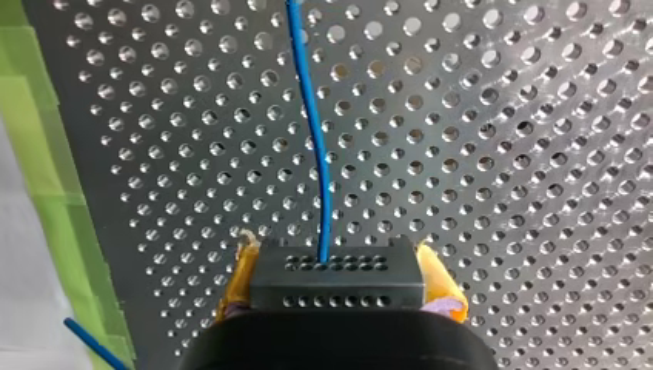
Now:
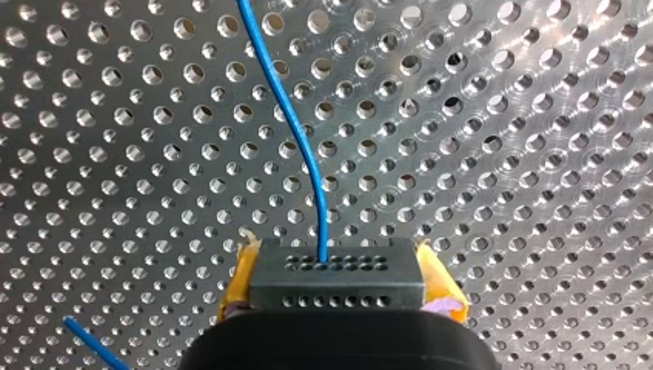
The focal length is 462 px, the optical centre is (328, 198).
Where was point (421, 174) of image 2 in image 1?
[594, 240]
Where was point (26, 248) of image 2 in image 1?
hidden
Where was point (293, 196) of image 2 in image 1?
[480, 258]
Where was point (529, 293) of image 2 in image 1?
out of view
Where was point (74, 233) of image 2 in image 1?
hidden
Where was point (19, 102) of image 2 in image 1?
[268, 190]
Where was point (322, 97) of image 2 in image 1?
[518, 183]
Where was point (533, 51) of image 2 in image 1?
out of view
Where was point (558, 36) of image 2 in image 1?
out of view
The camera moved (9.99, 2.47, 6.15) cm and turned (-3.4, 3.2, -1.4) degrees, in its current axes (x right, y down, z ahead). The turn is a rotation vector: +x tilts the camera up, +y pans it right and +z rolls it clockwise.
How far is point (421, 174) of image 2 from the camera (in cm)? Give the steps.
Same point in image 1: (594, 240)
Lens distortion: small
Corrected for the turn = (594, 240) rotated by (3.4, -3.2, 1.4) degrees = (559, 218)
Disparity in x = 559 - 421 = 138 px
Pixels from centre = 559 - 328 = 231 px
Depth = (focal length * move right - pixels from centre * move ahead) / disparity = (462 * 9.99 - 231 * 6.15) / 138 = (4615.38 - 1420.65) / 138 = 3194.73 / 138 = 23.2 cm
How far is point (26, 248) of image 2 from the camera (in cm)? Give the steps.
Same point in image 1: hidden, so can't triangulate
Estimated depth ≈ 28.1 cm
